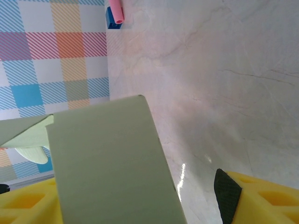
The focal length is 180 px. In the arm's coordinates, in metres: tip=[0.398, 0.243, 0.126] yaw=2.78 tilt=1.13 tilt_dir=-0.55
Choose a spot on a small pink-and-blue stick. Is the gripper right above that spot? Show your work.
Small pink-and-blue stick: pixel (114, 13)
Spot straight below the gripper: (286, 138)
Gap right in the image ≈ -0.391 m
Gap up in the image ≈ 0.165 m
Image right, in the arm's axes = (cos(yaw), sin(yaw)) = (cos(2.78), sin(2.78)) = (-0.935, 0.354)
Image up, in the arm's axes = (-sin(yaw), cos(yaw)) = (-0.354, -0.935)
Move = gap right × image right + gap up × image up = -0.391 × (-0.935, 0.354) + 0.165 × (-0.354, -0.935) = (0.307, -0.293) m
Goal = tip + move = (0.398, 0.243) + (0.307, -0.293) = (0.705, -0.050) m
Distance to move = √(0.307² + (-0.293)²) = 0.424 m
Lined up (within 0.02 m)? 0.424 ≥ 0.02, so no
